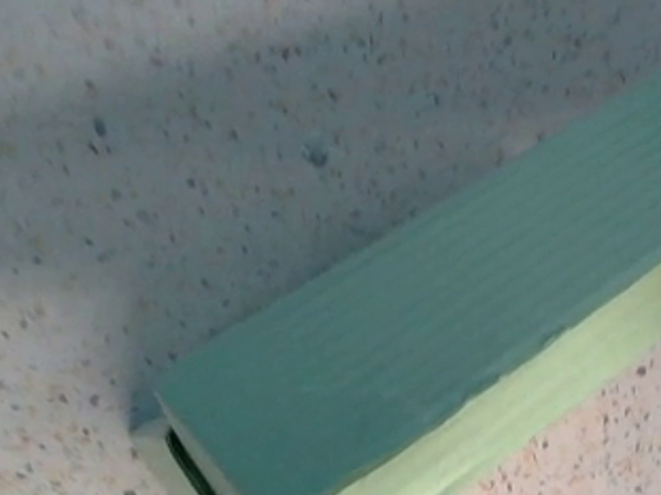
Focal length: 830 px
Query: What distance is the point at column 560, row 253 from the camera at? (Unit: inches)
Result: Maybe 5.7 in.
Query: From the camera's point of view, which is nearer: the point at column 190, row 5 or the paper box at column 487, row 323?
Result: Closer: the paper box at column 487, row 323
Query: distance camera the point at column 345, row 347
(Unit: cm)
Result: Roughly 14.1 cm from the viewpoint.
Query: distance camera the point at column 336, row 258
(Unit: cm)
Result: The camera is 26.0 cm from the point at column 336, row 258.
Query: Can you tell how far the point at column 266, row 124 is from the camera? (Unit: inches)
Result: The depth is 10.3 in.
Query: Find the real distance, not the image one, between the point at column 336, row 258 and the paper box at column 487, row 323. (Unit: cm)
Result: approx 12.5 cm
